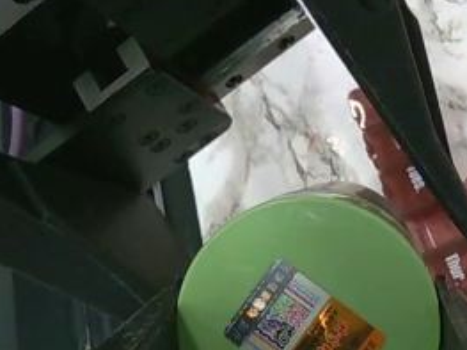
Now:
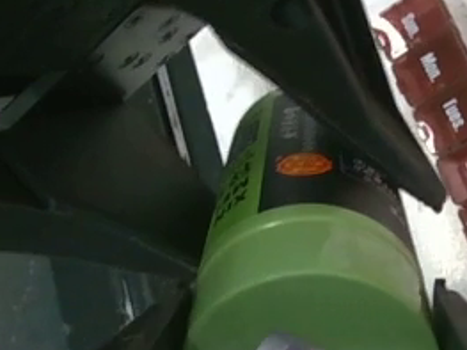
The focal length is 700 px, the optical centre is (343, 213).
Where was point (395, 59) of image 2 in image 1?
[365, 128]
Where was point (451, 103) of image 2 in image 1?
[414, 168]
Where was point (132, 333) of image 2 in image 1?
on the gripper
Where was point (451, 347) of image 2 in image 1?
on the gripper
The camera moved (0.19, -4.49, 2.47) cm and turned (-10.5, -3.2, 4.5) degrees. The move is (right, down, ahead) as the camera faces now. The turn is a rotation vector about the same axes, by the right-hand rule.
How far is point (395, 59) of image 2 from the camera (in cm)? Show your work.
In image 1: (365, 128)
Lens distortion: small
With the camera's turn undone = (365, 128) rotated by (10.5, 3.2, -4.5) degrees = (394, -10)
Parallax in y = -10 - 59 = -69 px
Pixels from centre = -10 - 213 = -223 px
Depth = (focal length * move down - pixels from centre * move ahead) / parallax = (700 * (-4.49) - (-223) * 2.47) / (-69) = (-3143 - (-550.81)) / (-69) = -2592.19 / (-69) = 37.6 cm
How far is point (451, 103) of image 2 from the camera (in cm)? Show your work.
In image 1: (414, 168)
Lens distortion: small
With the camera's turn undone = (414, 168) rotated by (10.5, 3.2, -4.5) degrees = (448, 28)
Parallax in y = 28 - 103 = -75 px
Pixels from centre = 28 - 213 = -185 px
Depth = (focal length * move down - pixels from centre * move ahead) / parallax = (700 * (-4.49) - (-185) * 2.47) / (-75) = (-3143 - (-456.95)) / (-75) = -2686.05 / (-75) = 35.8 cm
